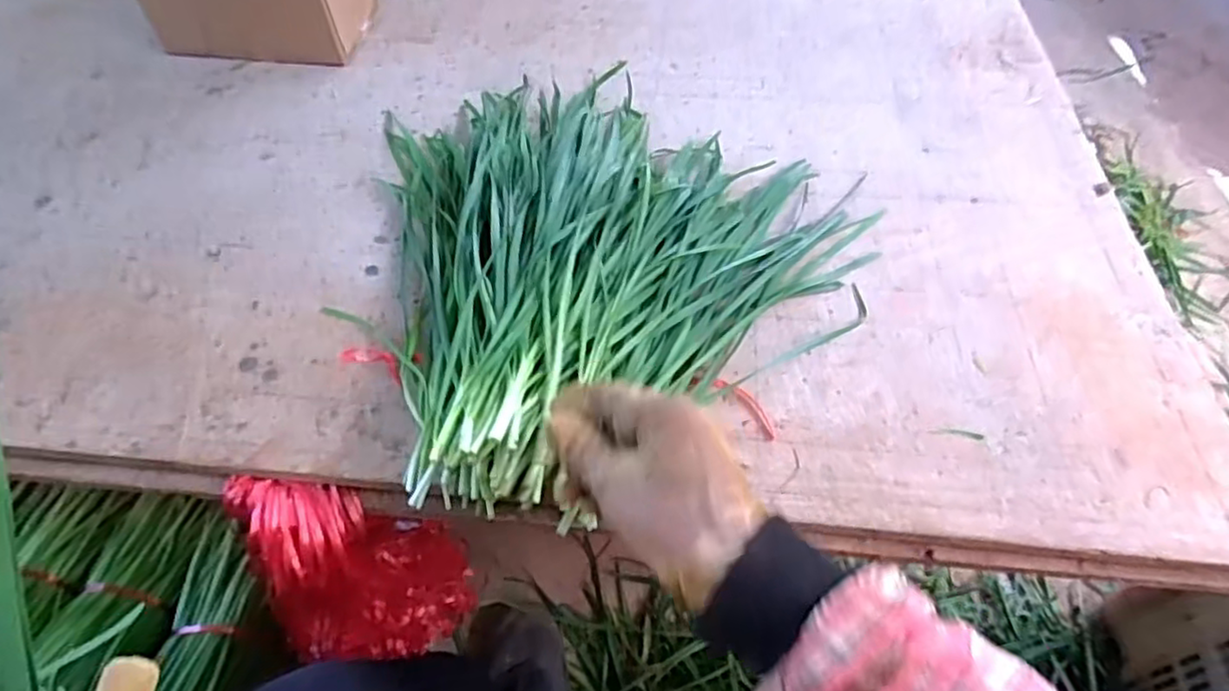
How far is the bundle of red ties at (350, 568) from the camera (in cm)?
50.4
